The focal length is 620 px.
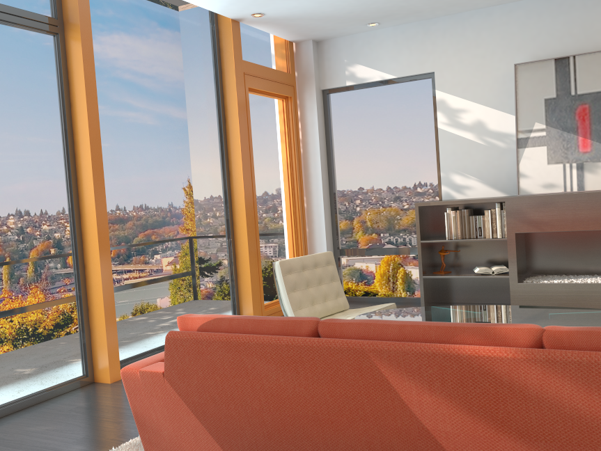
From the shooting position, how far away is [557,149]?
5.90 metres

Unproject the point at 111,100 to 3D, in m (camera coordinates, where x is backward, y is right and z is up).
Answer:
(-5.07, -1.54, 1.02)

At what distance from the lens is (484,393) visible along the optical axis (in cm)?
187

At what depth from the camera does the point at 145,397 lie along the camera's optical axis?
2589mm

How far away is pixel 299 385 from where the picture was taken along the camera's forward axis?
2194 millimetres

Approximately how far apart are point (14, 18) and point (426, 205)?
3.94 meters

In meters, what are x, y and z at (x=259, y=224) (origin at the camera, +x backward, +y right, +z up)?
(-6.74, -0.45, 0.01)

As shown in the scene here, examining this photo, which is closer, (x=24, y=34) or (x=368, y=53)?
(x=24, y=34)

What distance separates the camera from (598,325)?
3.42m

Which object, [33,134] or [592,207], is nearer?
[33,134]

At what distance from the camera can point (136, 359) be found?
5155mm

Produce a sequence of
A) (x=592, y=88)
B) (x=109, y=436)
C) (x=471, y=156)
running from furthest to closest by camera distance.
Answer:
(x=471, y=156), (x=592, y=88), (x=109, y=436)

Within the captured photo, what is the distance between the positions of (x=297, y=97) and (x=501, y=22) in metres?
2.47

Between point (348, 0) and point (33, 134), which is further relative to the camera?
point (348, 0)

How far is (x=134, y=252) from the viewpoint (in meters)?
5.23

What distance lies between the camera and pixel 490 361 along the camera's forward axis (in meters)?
1.83

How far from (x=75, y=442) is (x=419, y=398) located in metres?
2.38

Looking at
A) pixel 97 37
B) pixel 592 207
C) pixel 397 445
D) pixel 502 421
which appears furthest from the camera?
pixel 592 207

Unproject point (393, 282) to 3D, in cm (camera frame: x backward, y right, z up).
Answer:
(-723, 109, -67)

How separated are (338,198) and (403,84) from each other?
5.08ft

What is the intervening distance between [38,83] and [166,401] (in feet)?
9.58

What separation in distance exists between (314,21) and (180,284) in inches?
122

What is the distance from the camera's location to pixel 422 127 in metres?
6.92
